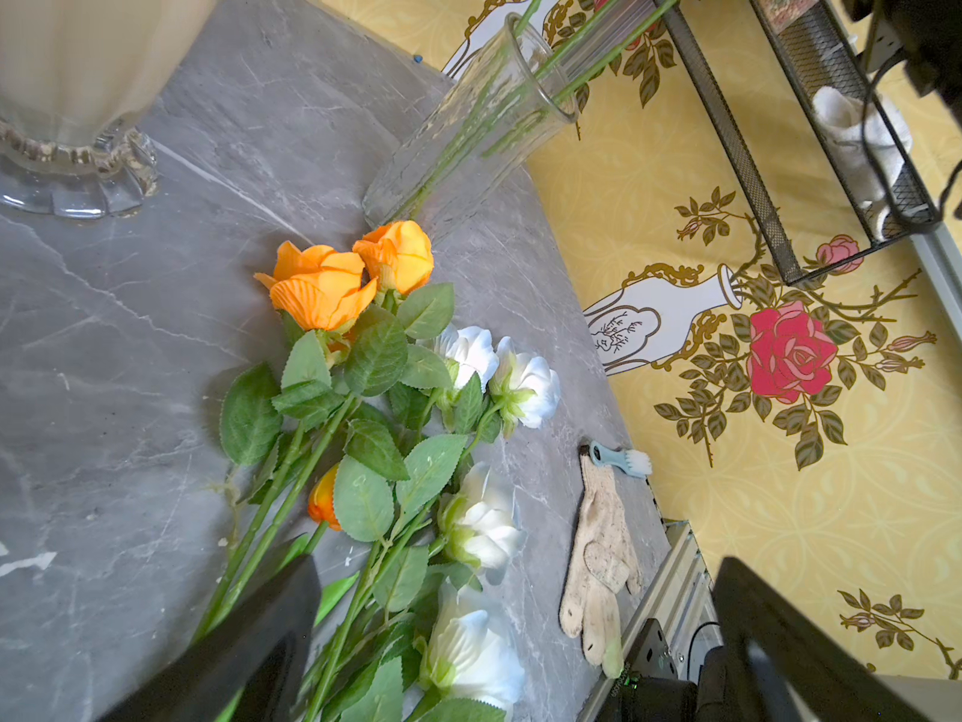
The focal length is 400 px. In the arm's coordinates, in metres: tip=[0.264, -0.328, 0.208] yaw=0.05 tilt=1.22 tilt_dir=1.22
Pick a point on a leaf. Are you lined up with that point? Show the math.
Leaf: at (252, 422)
Where the gripper would land if it went straight down: (230, 606)
Offset right in the picture ≈ -0.022 m (as if seen from straight overhead; perspective puts the point's pixel right of the landing spot)
Offset up in the picture ≈ 0.087 m
Picture right, in the arm's axes = (cos(yaw), sin(yaw)) = (cos(0.05), sin(0.05)) = (0.999, 0.050)
Picture up, in the arm's axes = (-sin(yaw), cos(yaw)) = (-0.050, 0.999)
Move = offset right × picture right + offset up × picture up = -0.022 × (0.999, 0.050) + 0.087 × (-0.050, 0.999) = (-0.026, 0.086) m
Goal = tip + move = (0.264, -0.328) + (-0.026, 0.086) = (0.238, -0.242) m
Distance to move = √((-0.026)² + 0.086²) = 0.090 m
Lined up (within 0.02 m)? 0.090 ≥ 0.02, so no
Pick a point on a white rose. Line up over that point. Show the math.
White rose: at (525, 384)
Where the gripper would land if it went straight down: (230, 606)
Offset right in the picture ≈ 0.182 m
Offset up in the picture ≈ 0.177 m
Picture right, in the arm's axes = (cos(yaw), sin(yaw)) = (cos(0.05), sin(0.05)) = (0.999, 0.050)
Picture up, in the arm's axes = (-sin(yaw), cos(yaw)) = (-0.050, 0.999)
Move = offset right × picture right + offset up × picture up = 0.182 × (0.999, 0.050) + 0.177 × (-0.050, 0.999) = (0.173, 0.186) m
Goal = tip + move = (0.264, -0.328) + (0.173, 0.186) = (0.437, -0.142) m
Distance to move = √(0.173² + 0.186²) = 0.254 m
Lined up already (within 0.02 m)? 0.254 ≥ 0.02, so no
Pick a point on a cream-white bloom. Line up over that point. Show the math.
Cream-white bloom: at (472, 668)
Where the gripper would land if it went straight down: (230, 606)
Offset right in the picture ≈ 0.124 m
Offset up in the picture ≈ -0.027 m
Picture right, in the arm's axes = (cos(yaw), sin(yaw)) = (cos(0.05), sin(0.05)) = (0.999, 0.050)
Picture up, in the arm's axes = (-sin(yaw), cos(yaw)) = (-0.050, 0.999)
Move = offset right × picture right + offset up × picture up = 0.124 × (0.999, 0.050) + (-0.027) × (-0.050, 0.999) = (0.125, -0.021) m
Goal = tip + move = (0.264, -0.328) + (0.125, -0.021) = (0.389, -0.349) m
Distance to move = √(0.125² + (-0.021)²) = 0.127 m
Lined up already (within 0.02 m)? 0.127 ≥ 0.02, so no
